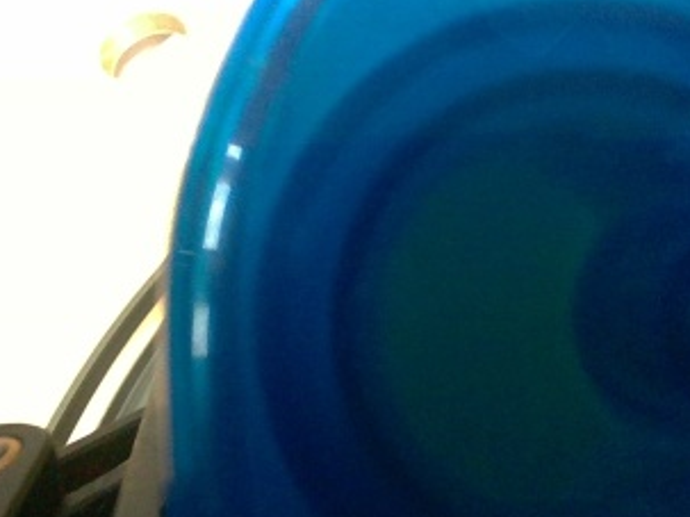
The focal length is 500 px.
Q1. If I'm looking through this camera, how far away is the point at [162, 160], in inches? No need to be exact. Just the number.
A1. 10

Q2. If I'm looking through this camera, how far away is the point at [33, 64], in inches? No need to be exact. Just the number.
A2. 11

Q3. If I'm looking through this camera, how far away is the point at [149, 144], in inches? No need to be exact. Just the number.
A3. 10

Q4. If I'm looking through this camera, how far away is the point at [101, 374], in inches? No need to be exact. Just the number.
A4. 7

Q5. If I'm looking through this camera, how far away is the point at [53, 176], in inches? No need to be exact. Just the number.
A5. 10

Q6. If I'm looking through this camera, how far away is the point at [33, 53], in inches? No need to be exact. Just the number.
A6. 11

